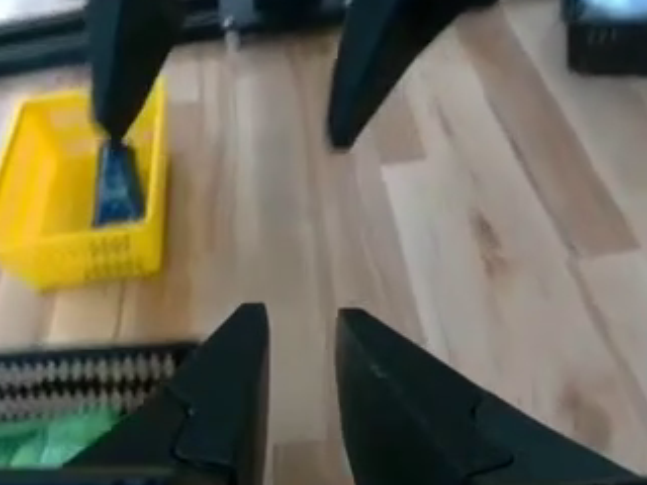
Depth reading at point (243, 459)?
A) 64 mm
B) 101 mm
A) 64 mm
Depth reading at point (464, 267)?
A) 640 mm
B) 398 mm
B) 398 mm
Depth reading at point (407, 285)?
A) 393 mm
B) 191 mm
A) 393 mm
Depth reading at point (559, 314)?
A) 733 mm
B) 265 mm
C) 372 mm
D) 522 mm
C) 372 mm
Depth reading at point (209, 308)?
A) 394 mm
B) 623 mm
A) 394 mm
